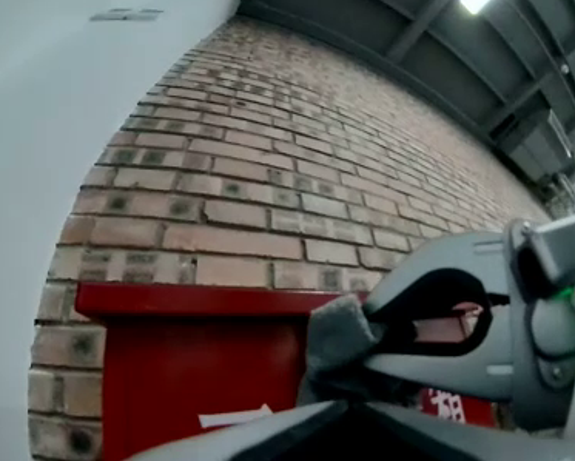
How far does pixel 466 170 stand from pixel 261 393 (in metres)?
1.526

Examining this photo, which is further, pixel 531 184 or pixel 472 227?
pixel 531 184

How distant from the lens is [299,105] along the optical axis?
2.547ft

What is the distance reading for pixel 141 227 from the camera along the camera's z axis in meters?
0.371

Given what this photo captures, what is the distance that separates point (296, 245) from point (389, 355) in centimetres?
33.3

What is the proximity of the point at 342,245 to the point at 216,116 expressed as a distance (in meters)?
0.457

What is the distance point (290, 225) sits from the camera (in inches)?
18.08

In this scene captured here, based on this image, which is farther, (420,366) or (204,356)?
(204,356)

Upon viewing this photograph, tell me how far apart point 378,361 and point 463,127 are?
272.8cm

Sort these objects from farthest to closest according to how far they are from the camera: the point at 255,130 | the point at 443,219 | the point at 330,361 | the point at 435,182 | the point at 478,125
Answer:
the point at 478,125 > the point at 435,182 > the point at 443,219 > the point at 255,130 > the point at 330,361

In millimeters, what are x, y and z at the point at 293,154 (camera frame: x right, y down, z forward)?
(12, -190, 598)

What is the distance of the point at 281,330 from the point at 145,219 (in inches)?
13.55

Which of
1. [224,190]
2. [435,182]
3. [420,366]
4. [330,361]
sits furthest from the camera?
[435,182]

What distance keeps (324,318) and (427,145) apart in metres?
1.238

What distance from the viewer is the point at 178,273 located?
34.4 centimetres

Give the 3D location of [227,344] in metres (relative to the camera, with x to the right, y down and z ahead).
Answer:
(-0.038, 0.065, 0.128)

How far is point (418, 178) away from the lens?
784 millimetres

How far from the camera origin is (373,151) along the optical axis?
0.761 metres

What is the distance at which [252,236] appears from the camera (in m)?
0.420

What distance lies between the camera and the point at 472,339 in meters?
0.088

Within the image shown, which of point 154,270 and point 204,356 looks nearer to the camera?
point 204,356

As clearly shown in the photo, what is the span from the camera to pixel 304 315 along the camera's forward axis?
14.4 cm

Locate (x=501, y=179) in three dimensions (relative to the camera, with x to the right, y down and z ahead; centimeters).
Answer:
(179.7, -56.2, 154.2)
